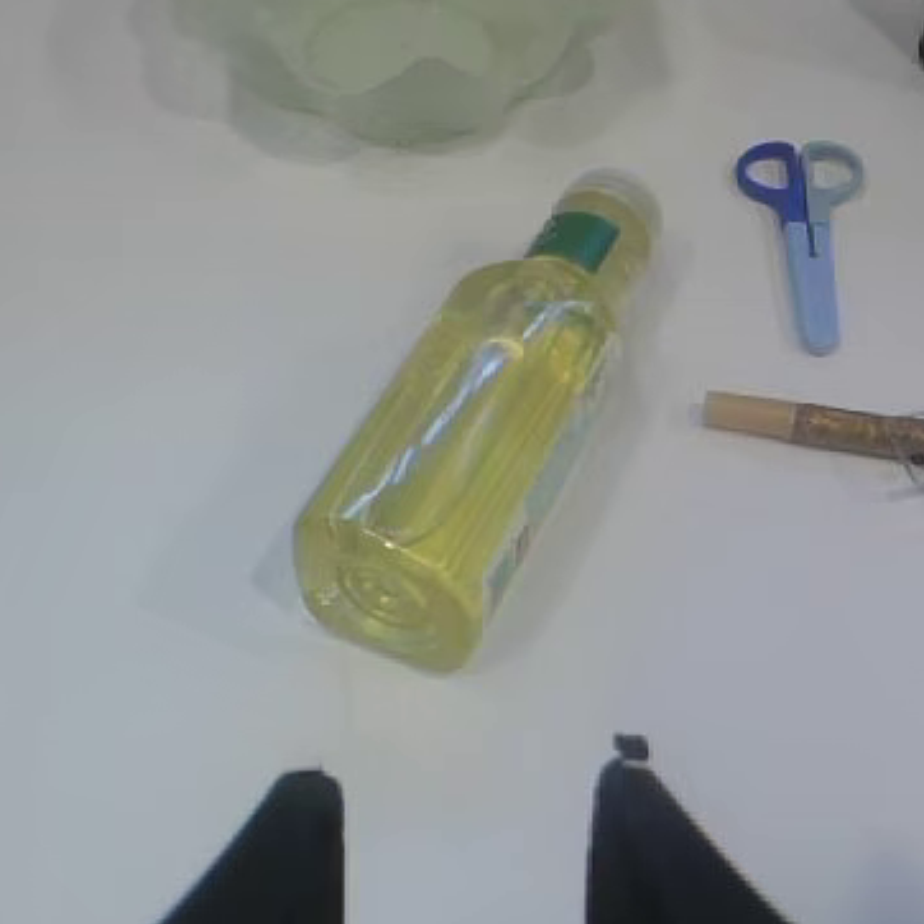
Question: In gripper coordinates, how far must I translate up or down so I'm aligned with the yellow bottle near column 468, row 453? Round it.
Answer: Down 4 centimetres.

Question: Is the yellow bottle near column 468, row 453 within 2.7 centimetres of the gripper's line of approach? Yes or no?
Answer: No.

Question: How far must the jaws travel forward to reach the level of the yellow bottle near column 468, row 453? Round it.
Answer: 26 centimetres.

